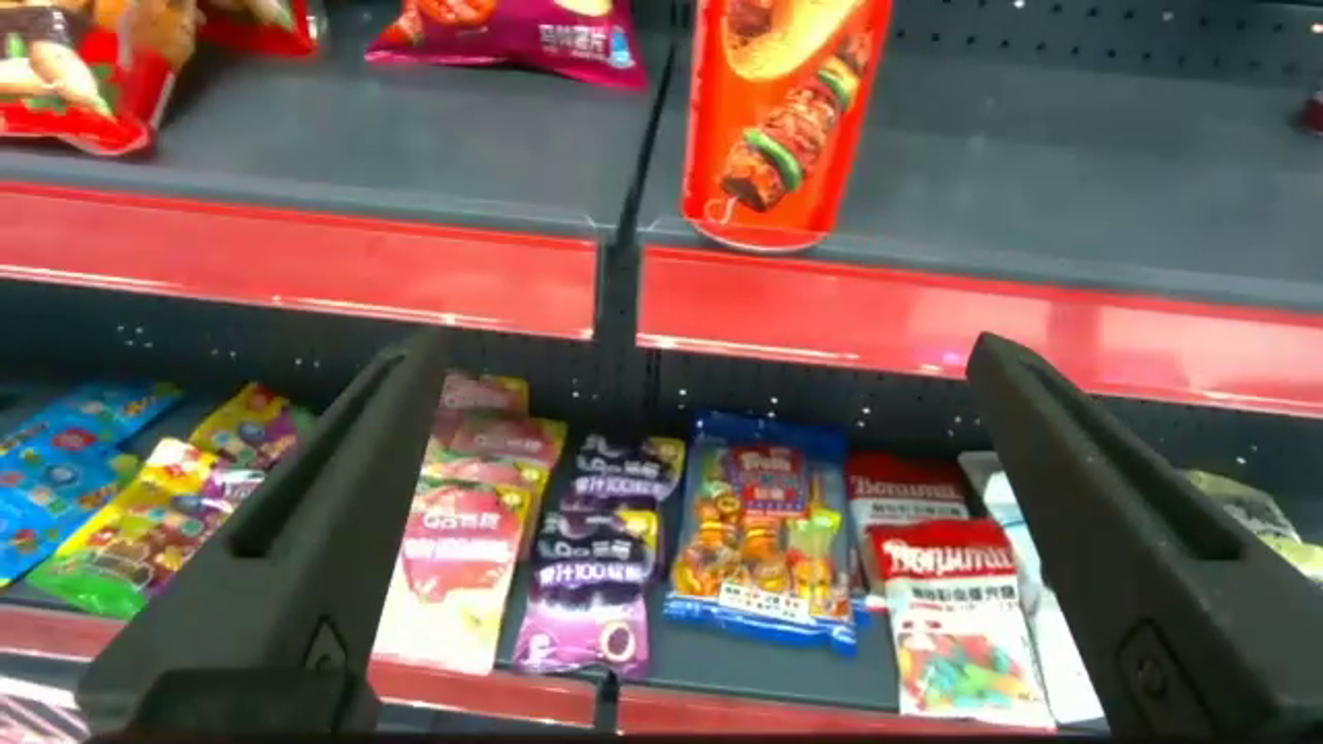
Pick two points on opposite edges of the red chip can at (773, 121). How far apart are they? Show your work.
True size ≈ 6.1 cm
Endpoints: (690, 115), (861, 128)
Size in the image = sqrt((861 - 690)^2 + (128 - 115)^2) = 171 px
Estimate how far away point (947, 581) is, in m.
0.578
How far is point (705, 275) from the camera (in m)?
0.258
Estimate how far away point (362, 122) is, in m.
0.333
